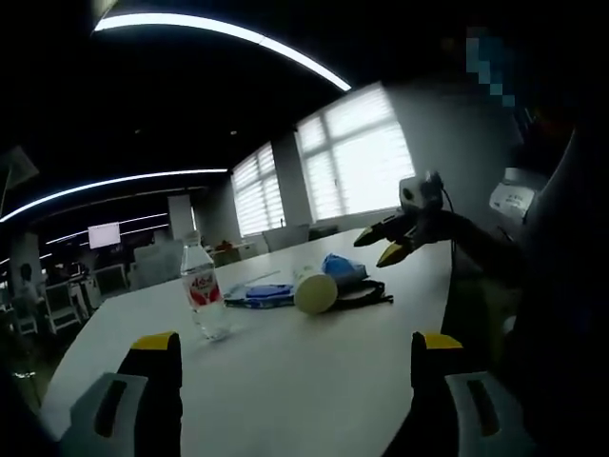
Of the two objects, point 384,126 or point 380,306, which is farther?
point 384,126

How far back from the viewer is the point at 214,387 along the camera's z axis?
16.6 centimetres

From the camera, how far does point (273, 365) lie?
205mm

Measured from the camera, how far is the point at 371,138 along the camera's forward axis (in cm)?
233.7

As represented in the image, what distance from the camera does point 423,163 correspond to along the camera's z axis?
1.935 metres

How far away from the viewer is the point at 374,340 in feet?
0.709

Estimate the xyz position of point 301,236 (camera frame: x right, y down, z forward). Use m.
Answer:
(0.000, -0.061, 2.319)

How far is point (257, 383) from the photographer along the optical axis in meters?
0.173

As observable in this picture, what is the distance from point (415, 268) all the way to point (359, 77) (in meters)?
2.973

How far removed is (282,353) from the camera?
228 mm

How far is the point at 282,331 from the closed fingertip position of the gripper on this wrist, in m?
0.188

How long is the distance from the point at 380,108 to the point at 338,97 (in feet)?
2.468

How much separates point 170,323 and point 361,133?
2.895 metres

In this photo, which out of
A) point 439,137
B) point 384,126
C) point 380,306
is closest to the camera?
point 380,306

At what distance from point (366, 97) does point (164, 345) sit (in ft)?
10.274

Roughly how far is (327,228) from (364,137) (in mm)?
1417

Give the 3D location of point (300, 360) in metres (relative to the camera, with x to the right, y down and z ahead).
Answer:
(-0.001, 0.139, 0.209)

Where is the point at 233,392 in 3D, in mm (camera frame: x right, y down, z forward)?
(-70, 156, 157)

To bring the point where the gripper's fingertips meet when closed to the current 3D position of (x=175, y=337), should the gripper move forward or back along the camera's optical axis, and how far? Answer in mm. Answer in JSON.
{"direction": "back", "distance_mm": 36}

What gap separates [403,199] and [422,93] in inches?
99.85

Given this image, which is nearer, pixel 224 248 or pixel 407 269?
pixel 407 269

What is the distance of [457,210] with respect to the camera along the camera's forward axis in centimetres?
176.7

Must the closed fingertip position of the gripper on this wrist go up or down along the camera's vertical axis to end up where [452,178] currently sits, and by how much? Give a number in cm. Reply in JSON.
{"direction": "up", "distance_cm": 76.7}

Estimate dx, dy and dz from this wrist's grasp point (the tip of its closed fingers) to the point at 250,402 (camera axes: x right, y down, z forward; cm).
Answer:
(-4.6, 10.3, 2.0)

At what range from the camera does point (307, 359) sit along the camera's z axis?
208mm

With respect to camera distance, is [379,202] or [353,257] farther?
[379,202]

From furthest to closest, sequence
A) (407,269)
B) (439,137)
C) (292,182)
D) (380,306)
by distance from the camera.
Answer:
(292,182) → (439,137) → (407,269) → (380,306)
